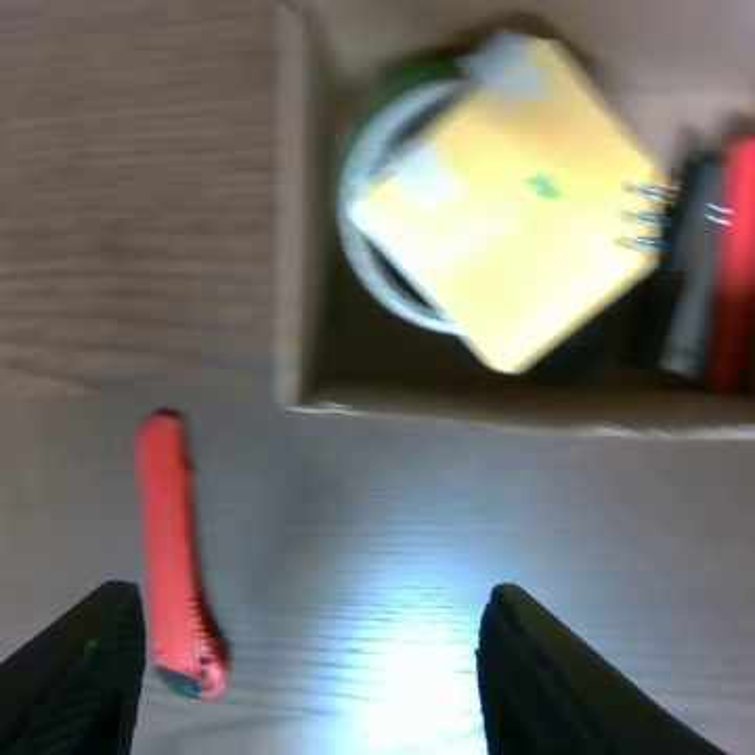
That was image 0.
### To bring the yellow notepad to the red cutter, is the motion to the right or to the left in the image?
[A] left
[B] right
[A]

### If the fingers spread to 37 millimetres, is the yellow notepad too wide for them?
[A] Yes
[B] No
[A]

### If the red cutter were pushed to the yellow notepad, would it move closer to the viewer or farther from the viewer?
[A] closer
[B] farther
[A]

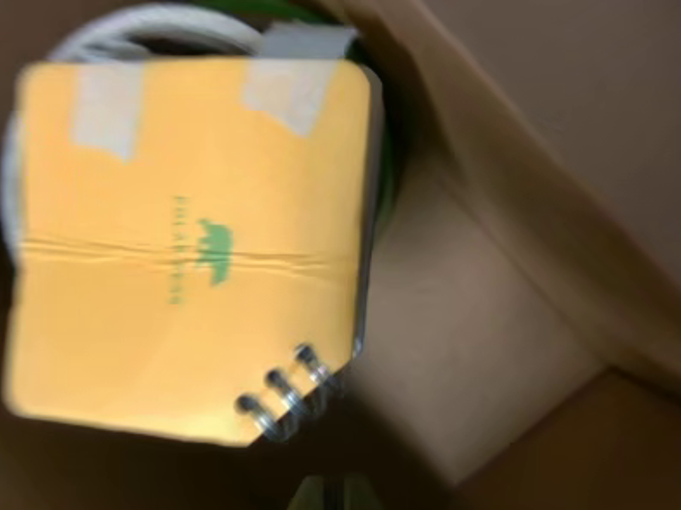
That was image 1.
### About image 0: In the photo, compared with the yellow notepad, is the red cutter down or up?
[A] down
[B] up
[A]

